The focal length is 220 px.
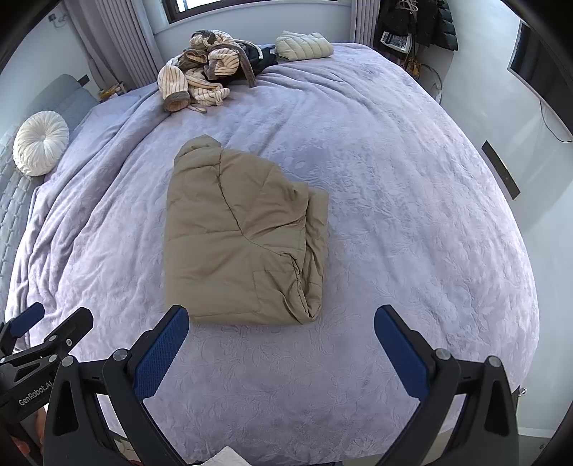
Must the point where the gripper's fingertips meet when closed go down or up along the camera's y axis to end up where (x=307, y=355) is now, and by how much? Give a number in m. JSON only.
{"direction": "down", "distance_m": 0.130}

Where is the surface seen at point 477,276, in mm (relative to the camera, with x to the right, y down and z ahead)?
(390, 59, 329)

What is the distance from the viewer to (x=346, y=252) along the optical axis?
1.278ft

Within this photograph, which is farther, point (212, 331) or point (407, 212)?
point (407, 212)

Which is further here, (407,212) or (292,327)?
(407,212)

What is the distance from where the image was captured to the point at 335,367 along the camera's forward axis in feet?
1.008

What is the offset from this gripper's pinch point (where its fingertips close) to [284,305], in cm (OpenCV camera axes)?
(-0.3, 4.5, 18.5)

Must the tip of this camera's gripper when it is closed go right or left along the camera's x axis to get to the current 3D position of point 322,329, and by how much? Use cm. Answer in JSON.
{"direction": "right", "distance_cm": 5.7}

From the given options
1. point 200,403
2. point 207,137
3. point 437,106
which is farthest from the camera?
point 437,106

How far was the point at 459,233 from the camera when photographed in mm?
378

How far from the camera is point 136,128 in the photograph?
22.98 inches

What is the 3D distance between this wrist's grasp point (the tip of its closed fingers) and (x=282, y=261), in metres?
0.194

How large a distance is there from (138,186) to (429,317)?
2.475ft

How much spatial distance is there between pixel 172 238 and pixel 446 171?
657 mm

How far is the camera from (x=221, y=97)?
630 millimetres

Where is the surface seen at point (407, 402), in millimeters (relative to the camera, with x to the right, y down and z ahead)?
(199, 252, 262)

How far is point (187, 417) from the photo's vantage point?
0.908 feet

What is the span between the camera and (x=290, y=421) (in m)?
0.273

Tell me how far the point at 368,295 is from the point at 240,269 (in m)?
0.211

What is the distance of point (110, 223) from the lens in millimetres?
477

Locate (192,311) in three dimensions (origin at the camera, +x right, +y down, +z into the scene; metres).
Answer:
(-0.140, 0.097, 0.311)

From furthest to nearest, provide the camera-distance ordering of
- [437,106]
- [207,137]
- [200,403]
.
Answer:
1. [437,106]
2. [207,137]
3. [200,403]

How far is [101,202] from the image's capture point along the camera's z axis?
50.0 centimetres

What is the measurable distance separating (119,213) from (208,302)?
42.1 centimetres

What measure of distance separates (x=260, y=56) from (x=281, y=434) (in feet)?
4.171

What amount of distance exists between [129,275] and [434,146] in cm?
87.5
